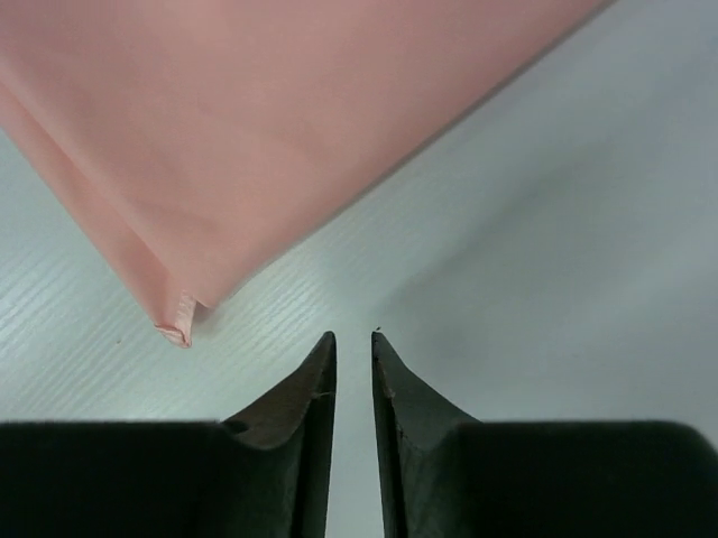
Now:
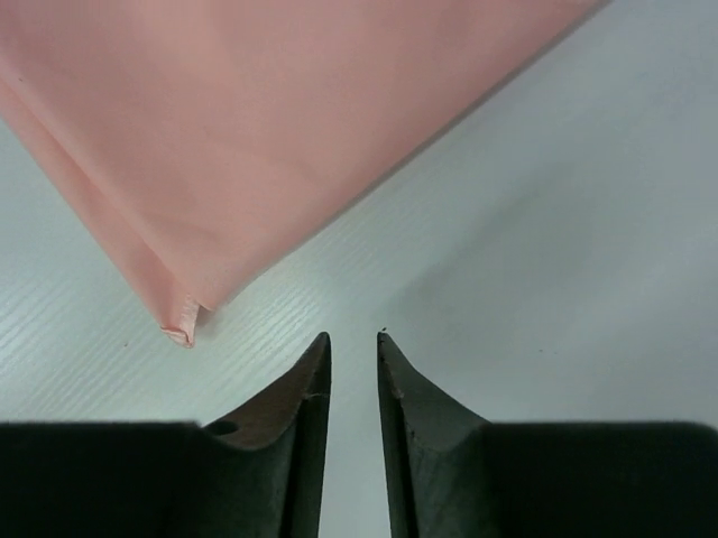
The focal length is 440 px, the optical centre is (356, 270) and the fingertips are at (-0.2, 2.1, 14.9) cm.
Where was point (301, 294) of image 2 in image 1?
[309, 290]
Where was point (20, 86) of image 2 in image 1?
out of view
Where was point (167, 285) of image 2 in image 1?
[161, 279]
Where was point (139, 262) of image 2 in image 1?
[129, 254]
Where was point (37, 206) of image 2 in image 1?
[17, 191]
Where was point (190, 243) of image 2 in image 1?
[185, 234]
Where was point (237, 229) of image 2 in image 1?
[237, 218]
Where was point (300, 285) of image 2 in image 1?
[307, 280]
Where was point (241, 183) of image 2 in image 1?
[242, 167]
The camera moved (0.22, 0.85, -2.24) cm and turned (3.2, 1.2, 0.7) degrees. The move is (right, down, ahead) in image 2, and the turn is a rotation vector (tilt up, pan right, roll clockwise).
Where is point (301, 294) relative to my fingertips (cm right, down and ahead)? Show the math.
Same point in image 1: (309, 290)
Lens distortion: small
Corrected for the turn = (309, 290) rotated by (-3.2, -1.2, -0.7) degrees = (300, 315)
Disparity in y = 315 - 294 = 21 px
Pixels from centre = 315 - 270 = 45 px
Depth = (focal length * move down - pixels from centre * move ahead) / disparity = (440 * 0.85 - 45 * (-2.24)) / 21 = (374 - (-100.8)) / 21 = 474.8 / 21 = 22.6 cm
Right of the camera = (x - centre x) * depth / focal length = (301 - 356) * 22.6 / 440 = -2.8 cm
Down from the camera = (y - centre y) * depth / focal length = (294 - 270) * 22.6 / 440 = 1.2 cm
From the fingertips = (right, down, depth) - fingertips = (-2.8, 1.2, 22.6) - (-0.2, 2.1, 14.9) = (-2.6, -0.9, 7.7) cm
Between the fingers? no
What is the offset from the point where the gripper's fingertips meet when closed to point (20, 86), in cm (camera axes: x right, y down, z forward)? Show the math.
Same point in image 1: out of view, so can't triangulate
Depth: about 19.2 cm
Right of the camera: about -14.9 cm
Down from the camera: about -8.1 cm
From the fingertips = (right, down, depth) - fingertips = (-14.9, -8.1, 19.2) - (-0.2, 2.1, 14.9) = (-14.7, -10.2, 4.3) cm
Between the fingers? no
